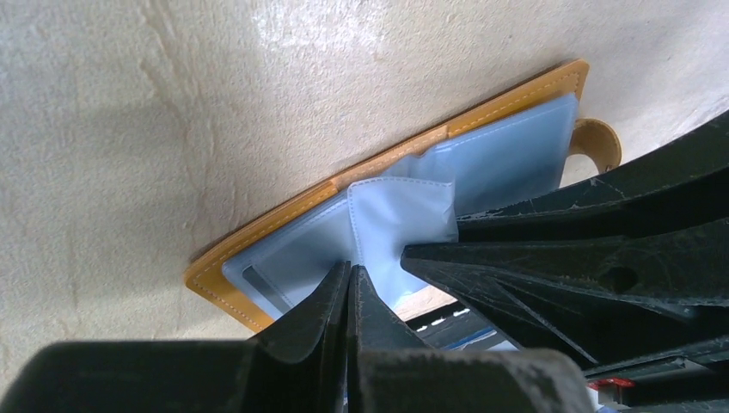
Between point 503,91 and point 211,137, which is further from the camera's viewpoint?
point 503,91

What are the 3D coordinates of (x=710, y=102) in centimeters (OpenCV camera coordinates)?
(20.6, -6.5, 22.1)

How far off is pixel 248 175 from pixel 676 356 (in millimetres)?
135

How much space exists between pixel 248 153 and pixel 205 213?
2.4 cm

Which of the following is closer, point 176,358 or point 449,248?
point 176,358

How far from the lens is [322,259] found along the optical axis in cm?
14.1

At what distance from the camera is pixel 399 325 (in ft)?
0.278

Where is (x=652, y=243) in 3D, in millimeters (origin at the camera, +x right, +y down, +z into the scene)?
(78, 9, 101)

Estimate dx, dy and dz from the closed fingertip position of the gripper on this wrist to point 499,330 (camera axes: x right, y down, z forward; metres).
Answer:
(0.061, 0.025, 0.002)

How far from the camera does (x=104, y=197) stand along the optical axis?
93 mm

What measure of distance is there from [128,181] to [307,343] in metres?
0.063

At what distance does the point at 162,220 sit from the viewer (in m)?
0.106

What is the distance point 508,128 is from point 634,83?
0.276ft

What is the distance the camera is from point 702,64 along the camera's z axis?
0.184m

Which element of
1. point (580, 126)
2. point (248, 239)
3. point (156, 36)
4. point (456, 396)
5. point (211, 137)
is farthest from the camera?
point (580, 126)

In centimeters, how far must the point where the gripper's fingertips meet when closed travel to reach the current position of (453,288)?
4.3

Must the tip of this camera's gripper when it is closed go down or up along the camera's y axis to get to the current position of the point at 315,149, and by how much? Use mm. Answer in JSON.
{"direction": "up", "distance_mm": 43}

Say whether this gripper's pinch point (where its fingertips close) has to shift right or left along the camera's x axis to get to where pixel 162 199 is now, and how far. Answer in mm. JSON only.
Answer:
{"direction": "left", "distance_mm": 49}

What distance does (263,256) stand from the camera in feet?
0.418

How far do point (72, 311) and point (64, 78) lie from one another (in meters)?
0.078

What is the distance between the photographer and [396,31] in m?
0.097

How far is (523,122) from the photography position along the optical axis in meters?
0.134

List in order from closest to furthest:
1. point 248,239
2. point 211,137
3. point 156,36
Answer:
point 156,36
point 211,137
point 248,239

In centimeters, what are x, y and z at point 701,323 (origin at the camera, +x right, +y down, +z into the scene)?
(8.8, 3.0, 9.8)

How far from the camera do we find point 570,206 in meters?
0.127

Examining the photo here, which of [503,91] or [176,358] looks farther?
[503,91]

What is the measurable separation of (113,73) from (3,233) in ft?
0.165
